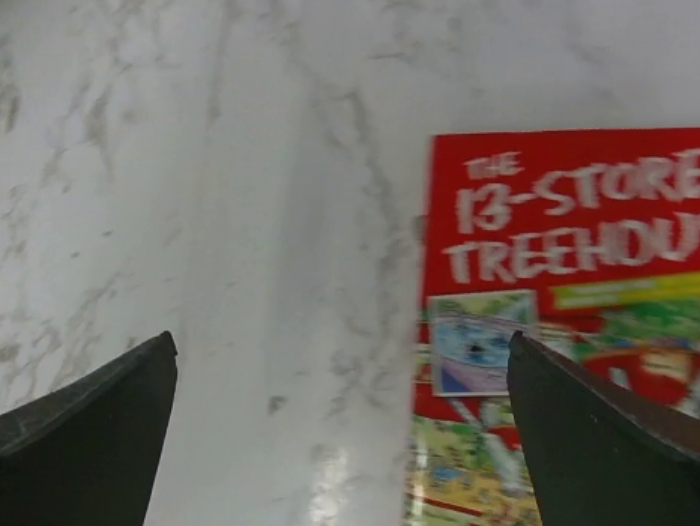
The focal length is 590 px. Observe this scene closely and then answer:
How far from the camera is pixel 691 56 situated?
22.3 centimetres

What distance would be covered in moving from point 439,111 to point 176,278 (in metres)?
0.15

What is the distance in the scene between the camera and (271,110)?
0.28 m

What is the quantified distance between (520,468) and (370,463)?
0.06 metres

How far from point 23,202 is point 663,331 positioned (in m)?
0.32

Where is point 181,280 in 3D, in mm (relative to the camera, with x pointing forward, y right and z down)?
(285, -82, 8)

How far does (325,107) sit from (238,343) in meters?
0.12

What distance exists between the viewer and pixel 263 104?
28.1 centimetres

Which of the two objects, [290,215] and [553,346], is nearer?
[553,346]

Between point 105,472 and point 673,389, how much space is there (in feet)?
0.59

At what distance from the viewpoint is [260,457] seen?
0.26 m

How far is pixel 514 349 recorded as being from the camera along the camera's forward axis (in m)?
0.14

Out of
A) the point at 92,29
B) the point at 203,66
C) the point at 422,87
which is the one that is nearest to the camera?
the point at 422,87

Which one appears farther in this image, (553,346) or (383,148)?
(383,148)

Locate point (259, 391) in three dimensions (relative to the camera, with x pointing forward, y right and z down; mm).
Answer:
(264, -41, 58)

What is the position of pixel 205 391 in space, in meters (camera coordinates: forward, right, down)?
(0.273, -0.068, 0.060)

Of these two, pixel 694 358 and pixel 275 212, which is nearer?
pixel 694 358

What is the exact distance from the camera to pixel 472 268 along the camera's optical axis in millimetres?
223

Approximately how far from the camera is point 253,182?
0.912ft

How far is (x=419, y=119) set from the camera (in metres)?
0.26

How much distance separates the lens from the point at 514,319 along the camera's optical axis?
0.708ft

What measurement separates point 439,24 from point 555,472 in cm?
20.3

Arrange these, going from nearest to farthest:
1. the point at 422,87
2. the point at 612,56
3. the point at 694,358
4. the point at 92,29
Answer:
the point at 694,358 → the point at 612,56 → the point at 422,87 → the point at 92,29
